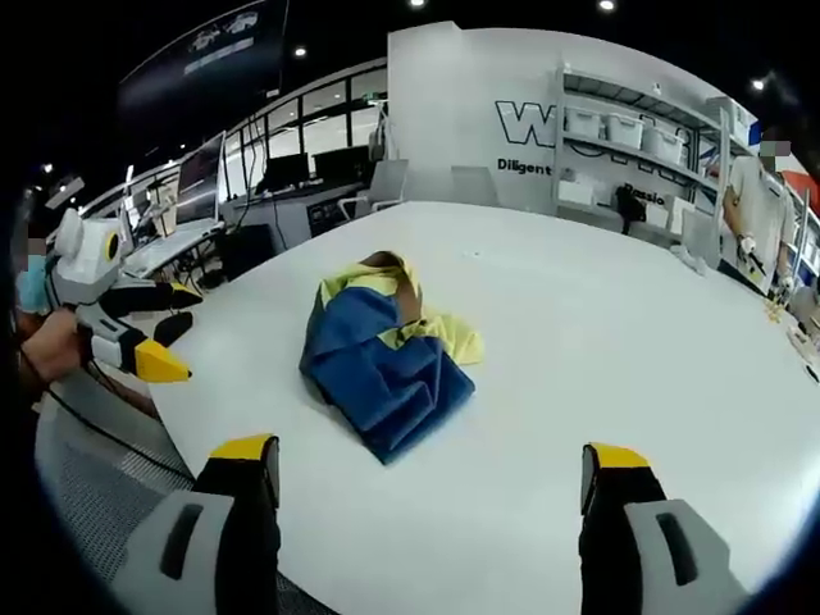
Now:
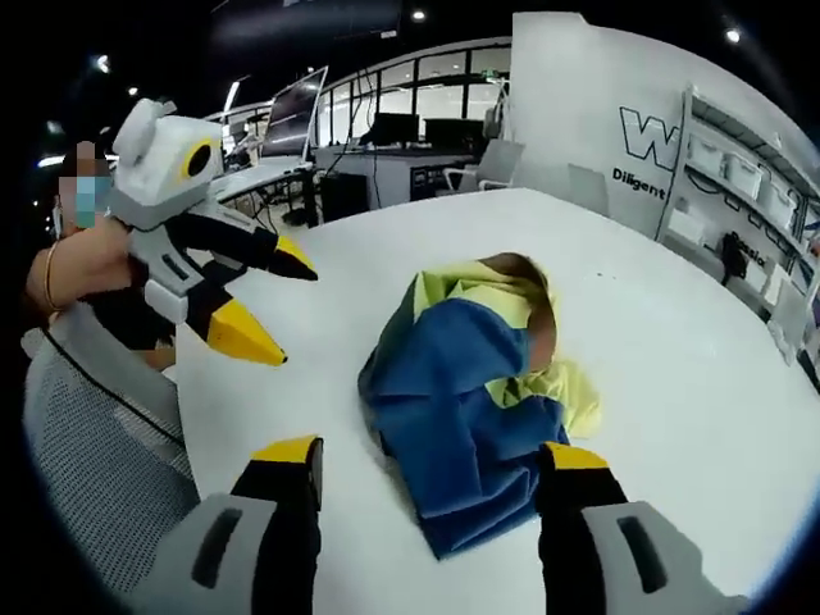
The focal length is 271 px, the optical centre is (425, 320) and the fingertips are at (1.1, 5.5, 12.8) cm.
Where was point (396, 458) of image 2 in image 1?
[335, 403]
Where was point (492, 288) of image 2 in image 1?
[370, 277]
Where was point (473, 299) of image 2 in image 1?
[357, 285]
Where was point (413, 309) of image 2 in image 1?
[322, 304]
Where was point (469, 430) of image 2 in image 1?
[374, 364]
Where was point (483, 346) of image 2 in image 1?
[369, 311]
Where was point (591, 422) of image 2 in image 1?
[473, 350]
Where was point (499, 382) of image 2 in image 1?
[388, 333]
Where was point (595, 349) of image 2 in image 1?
[467, 306]
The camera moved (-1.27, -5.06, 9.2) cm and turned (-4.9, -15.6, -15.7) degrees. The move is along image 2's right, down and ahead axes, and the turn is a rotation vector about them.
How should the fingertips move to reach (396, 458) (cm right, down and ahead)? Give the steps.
In image 1: (335, 403)
Lens distortion: too large to triangulate
Estimated depth ≈ 14.7 cm
Right of the camera ≈ -1.7 cm
Down from the camera ≈ 8.3 cm
Offset = (right, down, depth) - fingertips = (-1.7, 8.3, 14.7) - (1.1, 5.5, 12.8) = (-2.8, 2.8, 1.9) cm
Would the fingertips close on that exact spot? no
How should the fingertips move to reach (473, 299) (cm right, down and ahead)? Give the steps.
In image 1: (357, 285)
Lens distortion: small
Without the rotation = (357, 285) rotated by (4.9, 15.6, 15.7) degrees = (446, 255)
Parallax in y = 255 - 299 = -44 px
Pixels from centre = 255 - 320 = -65 px
Depth = (focal length · move down - pixels from centre · move ahead) / parallax = (271 · (-5.06) - (-65) · 9.2) / (-44) = (-1371.26 - (-598)) / (-44) = -773.26 / (-44) = 17.6 cm
Right of the camera = (x - centre x) · depth / focal length = (473 - 425) · 17.6 / 271 = 3.1 cm
Down from the camera = (y - centre y) · depth / focal length = (299 - 320) · 17.6 / 271 = -1.4 cm
Offset = (right, down, depth) - fingertips = (3.1, -1.4, 17.6) - (1.1, 5.5, 12.8) = (2.0, -6.9, 4.8) cm
Would the fingertips close on that exact spot? no
